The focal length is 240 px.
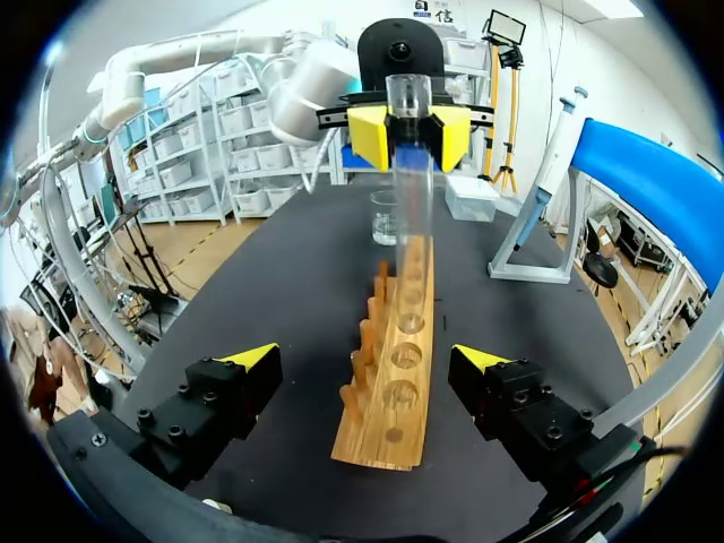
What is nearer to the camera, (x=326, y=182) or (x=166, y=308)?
(x=166, y=308)

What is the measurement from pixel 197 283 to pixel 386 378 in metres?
1.950

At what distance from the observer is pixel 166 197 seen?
2.506 m

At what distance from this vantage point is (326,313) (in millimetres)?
301

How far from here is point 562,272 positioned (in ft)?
1.013

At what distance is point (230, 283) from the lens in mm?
357

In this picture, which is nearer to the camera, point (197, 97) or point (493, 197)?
point (493, 197)

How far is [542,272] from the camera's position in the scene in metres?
0.322

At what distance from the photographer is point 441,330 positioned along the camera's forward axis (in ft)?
0.886

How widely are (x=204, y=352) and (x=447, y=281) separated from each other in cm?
35.8

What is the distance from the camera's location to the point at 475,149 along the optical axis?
186.1 centimetres

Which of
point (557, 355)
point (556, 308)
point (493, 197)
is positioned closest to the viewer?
point (557, 355)

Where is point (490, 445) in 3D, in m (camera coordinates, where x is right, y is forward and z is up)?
(0.114, 0.150, -0.167)

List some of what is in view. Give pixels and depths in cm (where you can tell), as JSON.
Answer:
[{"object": "pipette", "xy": [551, 170], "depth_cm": 19.1}, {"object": "glass beaker", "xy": [387, 218]}, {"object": "pale box", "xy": [470, 200], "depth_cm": 46.6}]

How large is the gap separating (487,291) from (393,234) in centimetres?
18.7

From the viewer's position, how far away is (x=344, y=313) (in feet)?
0.988

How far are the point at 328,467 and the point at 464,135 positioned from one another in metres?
0.256

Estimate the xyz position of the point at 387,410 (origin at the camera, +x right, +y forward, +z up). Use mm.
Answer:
(12, 123, -87)
